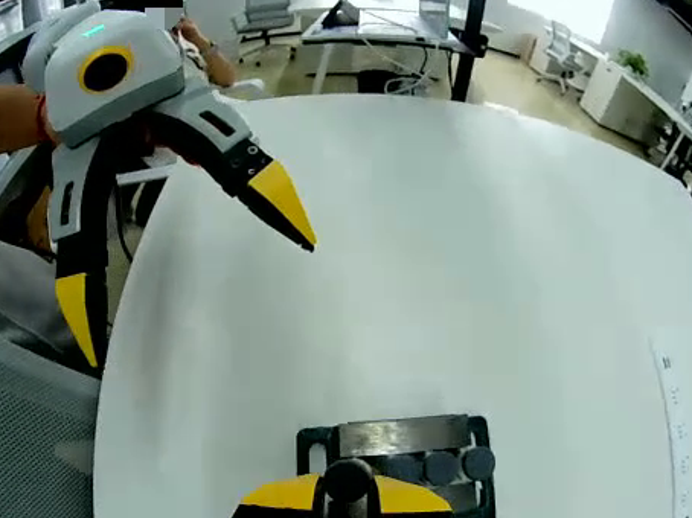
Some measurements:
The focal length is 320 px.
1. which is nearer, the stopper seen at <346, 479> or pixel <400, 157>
The stopper seen at <346, 479>
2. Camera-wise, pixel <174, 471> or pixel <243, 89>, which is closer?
Pixel <174, 471>
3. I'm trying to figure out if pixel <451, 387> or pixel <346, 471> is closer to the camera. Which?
Pixel <346, 471>
